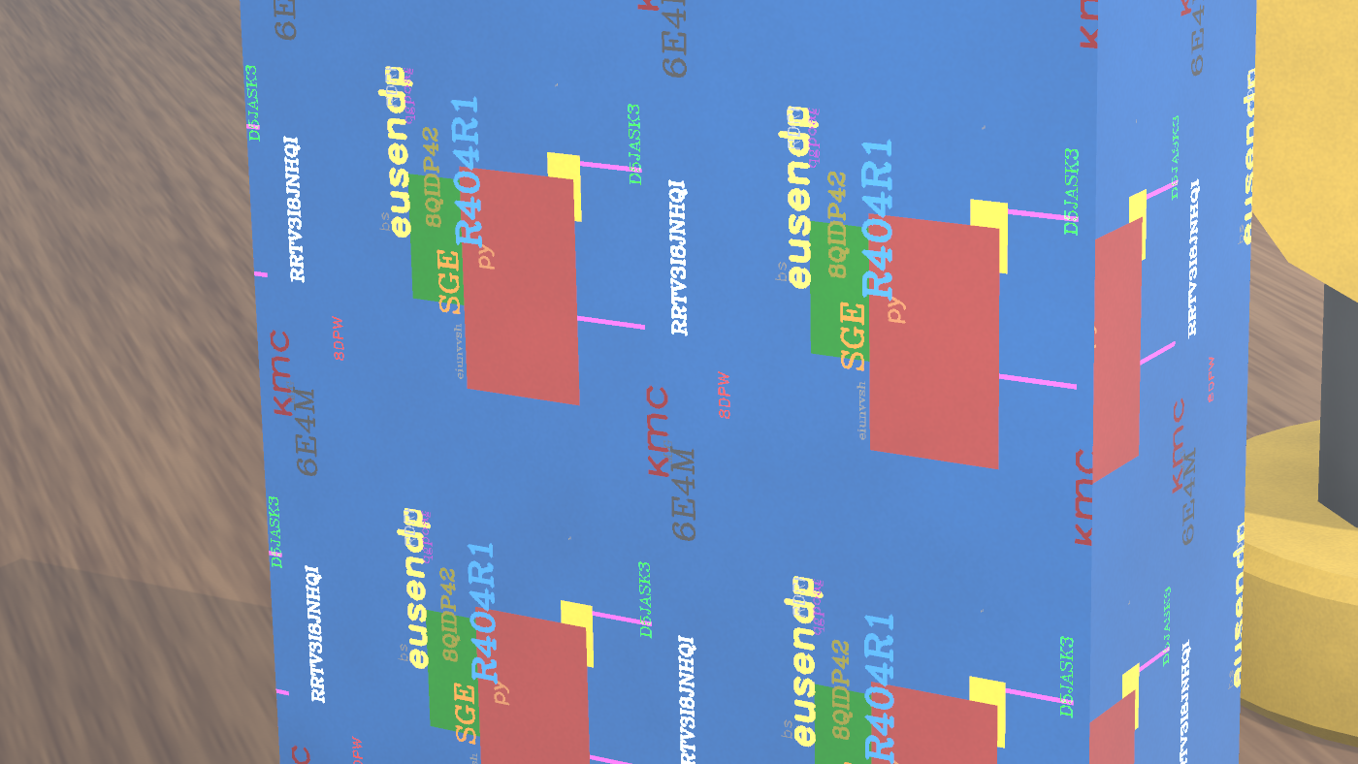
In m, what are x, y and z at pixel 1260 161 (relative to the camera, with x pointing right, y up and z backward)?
(0.112, 0.043, -0.702)

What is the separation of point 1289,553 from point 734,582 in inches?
6.84

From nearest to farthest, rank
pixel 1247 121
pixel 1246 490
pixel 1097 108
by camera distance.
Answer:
pixel 1097 108, pixel 1247 121, pixel 1246 490

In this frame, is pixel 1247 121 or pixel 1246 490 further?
pixel 1246 490

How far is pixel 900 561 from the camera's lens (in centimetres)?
57.5

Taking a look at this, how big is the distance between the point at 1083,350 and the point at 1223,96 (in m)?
0.056

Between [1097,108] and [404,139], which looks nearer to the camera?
[1097,108]

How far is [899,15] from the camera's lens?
0.551 meters

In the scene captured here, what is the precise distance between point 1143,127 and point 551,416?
0.375ft

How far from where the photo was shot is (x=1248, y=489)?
0.766 metres

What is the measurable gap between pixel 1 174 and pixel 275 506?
2.123ft

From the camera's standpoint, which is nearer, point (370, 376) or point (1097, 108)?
point (1097, 108)

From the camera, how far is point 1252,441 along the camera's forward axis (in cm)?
79.9

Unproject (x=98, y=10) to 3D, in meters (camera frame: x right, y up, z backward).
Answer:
(-0.253, 0.162, -1.581)

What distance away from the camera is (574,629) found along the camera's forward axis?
61.2 centimetres

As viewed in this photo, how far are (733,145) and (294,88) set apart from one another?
8.7 cm

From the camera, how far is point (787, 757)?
595mm

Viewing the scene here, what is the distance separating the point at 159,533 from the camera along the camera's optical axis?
0.865m

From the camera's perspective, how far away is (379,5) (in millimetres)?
602

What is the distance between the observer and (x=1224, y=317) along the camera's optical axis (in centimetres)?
59.0

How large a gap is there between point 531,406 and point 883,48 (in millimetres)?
94

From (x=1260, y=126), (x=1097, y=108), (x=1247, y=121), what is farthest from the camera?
(x=1260, y=126)

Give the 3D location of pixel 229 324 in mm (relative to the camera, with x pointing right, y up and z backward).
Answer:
(-131, 17, -1054)
